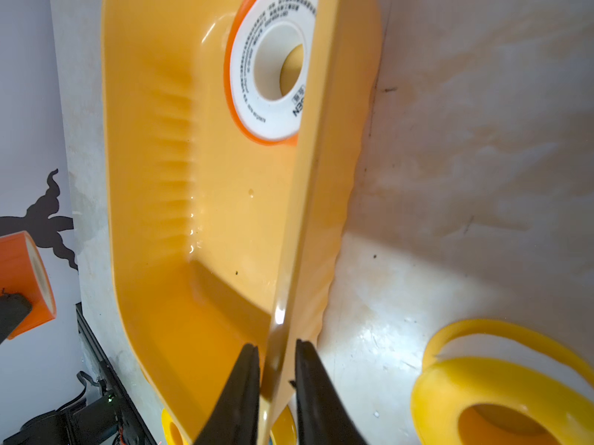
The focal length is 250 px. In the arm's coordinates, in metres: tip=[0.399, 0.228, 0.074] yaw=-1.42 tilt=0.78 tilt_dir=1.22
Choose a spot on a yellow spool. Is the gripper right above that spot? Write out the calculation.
Yellow spool: at (482, 401)
Going straight down, the gripper lands at: (278, 357)
Gap right in the picture ~ 0.059 m
Gap up in the picture ~ -0.005 m
Picture right, in the arm's axes = (cos(yaw), sin(yaw)) = (cos(-1.42), sin(-1.42)) = (0.150, -0.989)
Picture up, in the arm's axes = (-sin(yaw), cos(yaw)) = (0.989, 0.150)
Move = gap right * picture right + gap up * picture up = 0.059 * (0.150, -0.989) + (-0.005) * (0.989, 0.150) = (0.004, -0.059) m
Target = tip + move = (0.399, 0.228) + (0.004, -0.059) = (0.403, 0.169) m
Distance to move = sqrt(0.004**2 + (-0.059)**2) = 0.059 m
Lined up (within 0.02 m)? 0.059 >= 0.02, so no
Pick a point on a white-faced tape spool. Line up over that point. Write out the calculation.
White-faced tape spool: at (278, 22)
Going straight down, the gripper lands at: (278, 357)
Gap right in the picture ~ -0.029 m
Gap up in the picture ~ 0.135 m
Picture right, in the arm's axes = (cos(yaw), sin(yaw)) = (cos(-1.42), sin(-1.42)) = (0.150, -0.989)
Picture up, in the arm's axes = (-sin(yaw), cos(yaw)) = (0.989, 0.150)
Move = gap right * picture right + gap up * picture up = -0.029 * (0.150, -0.989) + 0.135 * (0.989, 0.150) = (0.129, 0.049) m
Target = tip + move = (0.399, 0.228) + (0.129, 0.049) = (0.528, 0.277) m
Distance to move = sqrt(0.129**2 + 0.049**2) = 0.138 m
Lined up before the move (within 0.02 m)? 0.138 >= 0.02, so no
